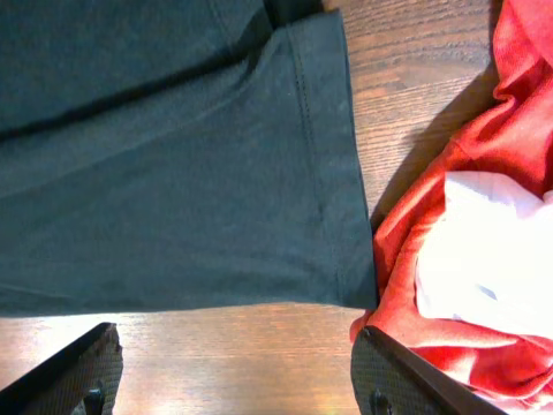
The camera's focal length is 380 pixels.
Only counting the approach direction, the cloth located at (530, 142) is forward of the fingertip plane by 9.7 centimetres.
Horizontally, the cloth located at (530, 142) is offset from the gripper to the right.
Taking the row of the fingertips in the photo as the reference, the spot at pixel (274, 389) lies below it.
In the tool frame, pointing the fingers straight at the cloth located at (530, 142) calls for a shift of 13.6 centimetres to the right and 2.7 centimetres up.
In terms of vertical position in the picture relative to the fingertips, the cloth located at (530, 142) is further up.
